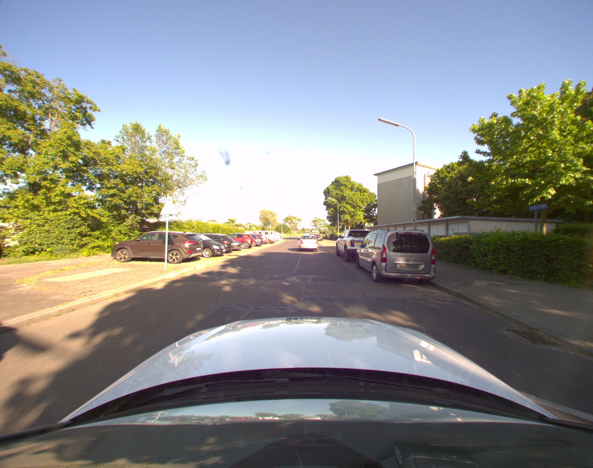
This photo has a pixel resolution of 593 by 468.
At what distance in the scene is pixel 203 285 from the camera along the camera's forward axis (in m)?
6.64

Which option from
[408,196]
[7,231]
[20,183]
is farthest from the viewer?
[408,196]

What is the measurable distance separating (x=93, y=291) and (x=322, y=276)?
6559 millimetres

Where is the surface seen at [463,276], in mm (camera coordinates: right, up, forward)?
(5598, -1496, 7630)

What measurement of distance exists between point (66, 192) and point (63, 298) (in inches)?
393

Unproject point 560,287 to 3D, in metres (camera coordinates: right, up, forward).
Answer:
(6.81, -1.42, 5.82)

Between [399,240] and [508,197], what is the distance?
8099 mm

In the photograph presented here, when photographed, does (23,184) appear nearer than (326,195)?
Yes

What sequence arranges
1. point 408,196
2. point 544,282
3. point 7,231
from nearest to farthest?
point 544,282 → point 7,231 → point 408,196

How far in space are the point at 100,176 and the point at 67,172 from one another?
11.4 ft

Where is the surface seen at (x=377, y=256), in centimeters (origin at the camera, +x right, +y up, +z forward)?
(254, -76, 731)

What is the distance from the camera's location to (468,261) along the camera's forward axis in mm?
9725

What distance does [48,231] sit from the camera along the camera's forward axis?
435 inches

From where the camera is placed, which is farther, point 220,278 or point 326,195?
point 326,195

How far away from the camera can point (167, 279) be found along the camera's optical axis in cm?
774

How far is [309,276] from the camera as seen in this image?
26.8 ft

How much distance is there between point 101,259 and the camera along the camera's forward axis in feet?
38.3

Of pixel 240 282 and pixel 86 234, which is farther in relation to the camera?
pixel 86 234

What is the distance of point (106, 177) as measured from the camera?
48.3ft

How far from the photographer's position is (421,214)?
47654 millimetres

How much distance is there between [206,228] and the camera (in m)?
26.0

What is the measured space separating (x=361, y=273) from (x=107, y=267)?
34.0 feet

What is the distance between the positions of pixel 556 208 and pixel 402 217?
139ft
